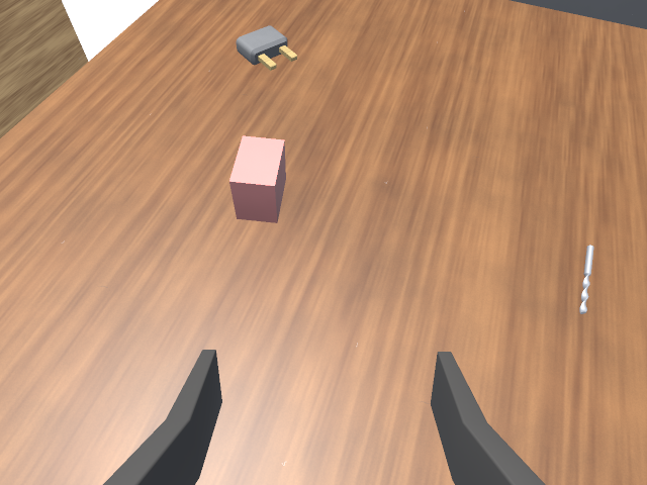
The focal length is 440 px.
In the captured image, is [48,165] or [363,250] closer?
[363,250]

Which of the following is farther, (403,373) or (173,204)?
(173,204)

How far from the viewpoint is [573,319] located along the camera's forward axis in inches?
9.98

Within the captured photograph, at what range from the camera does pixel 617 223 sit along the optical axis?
0.30m

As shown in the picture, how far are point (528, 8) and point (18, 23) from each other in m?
0.68

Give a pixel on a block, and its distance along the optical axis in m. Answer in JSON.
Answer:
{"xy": [259, 179], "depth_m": 0.255}

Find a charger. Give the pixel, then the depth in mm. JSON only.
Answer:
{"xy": [264, 46], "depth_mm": 370}

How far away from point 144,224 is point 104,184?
0.05 m

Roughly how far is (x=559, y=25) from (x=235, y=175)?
1.262ft

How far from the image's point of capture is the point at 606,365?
0.24 m

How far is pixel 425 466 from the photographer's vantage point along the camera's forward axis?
0.21 m

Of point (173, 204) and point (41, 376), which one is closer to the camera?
point (41, 376)

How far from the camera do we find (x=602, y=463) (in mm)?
211

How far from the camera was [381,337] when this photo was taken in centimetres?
24.2

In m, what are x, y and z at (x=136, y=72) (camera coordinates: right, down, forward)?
(-0.156, -0.143, 0.365)

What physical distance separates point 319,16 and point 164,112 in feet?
0.63

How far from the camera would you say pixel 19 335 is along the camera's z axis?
23.3cm

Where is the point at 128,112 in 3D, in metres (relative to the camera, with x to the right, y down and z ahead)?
(-0.150, -0.100, 0.336)

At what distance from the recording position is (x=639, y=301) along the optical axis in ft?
0.86
